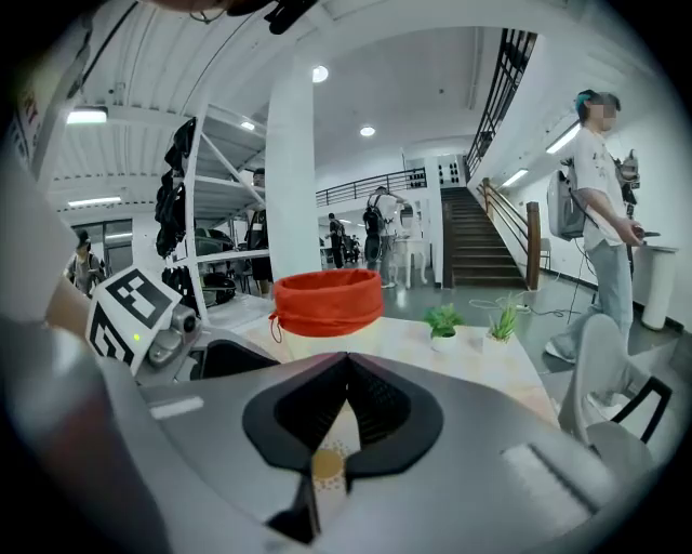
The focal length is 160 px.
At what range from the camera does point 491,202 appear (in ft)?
10.10

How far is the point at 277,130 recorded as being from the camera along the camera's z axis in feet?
2.61

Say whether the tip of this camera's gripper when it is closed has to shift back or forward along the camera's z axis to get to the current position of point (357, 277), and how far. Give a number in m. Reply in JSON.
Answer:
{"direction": "forward", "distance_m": 0.229}

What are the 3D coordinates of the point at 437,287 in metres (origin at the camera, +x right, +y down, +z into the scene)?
(1.367, 0.246, 2.376)

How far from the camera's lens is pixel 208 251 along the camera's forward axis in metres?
1.02

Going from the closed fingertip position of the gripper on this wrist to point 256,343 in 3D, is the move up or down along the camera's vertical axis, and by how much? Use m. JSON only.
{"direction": "down", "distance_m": 0.145}

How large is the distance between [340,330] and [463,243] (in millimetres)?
3534

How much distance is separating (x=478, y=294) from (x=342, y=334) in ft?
7.86

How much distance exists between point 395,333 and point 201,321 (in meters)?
0.89

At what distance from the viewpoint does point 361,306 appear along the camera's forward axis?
209 millimetres

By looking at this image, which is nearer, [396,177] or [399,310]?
[399,310]

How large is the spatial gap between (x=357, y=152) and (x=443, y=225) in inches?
218.23

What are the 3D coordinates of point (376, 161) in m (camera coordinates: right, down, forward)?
(1.048, -4.368, 5.714)

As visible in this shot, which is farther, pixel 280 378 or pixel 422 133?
pixel 422 133

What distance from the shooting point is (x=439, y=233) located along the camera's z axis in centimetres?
223.6

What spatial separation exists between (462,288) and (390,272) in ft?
3.84

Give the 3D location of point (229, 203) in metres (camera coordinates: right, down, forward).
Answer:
(-0.966, -0.543, 1.074)

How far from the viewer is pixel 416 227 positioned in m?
2.64

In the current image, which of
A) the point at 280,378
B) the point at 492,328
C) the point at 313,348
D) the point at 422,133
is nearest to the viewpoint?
the point at 280,378

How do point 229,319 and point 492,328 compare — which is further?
point 229,319

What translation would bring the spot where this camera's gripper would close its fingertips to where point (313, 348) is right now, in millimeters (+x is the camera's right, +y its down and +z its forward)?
(-43, 51, 98)

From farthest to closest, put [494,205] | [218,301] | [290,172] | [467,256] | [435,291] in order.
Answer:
1. [494,205]
2. [467,256]
3. [435,291]
4. [218,301]
5. [290,172]

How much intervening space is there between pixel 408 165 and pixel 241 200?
6750 mm

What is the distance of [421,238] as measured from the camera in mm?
2586

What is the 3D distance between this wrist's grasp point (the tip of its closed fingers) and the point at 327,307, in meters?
0.09

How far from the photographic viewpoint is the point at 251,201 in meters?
1.13

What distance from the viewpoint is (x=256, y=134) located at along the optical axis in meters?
0.83
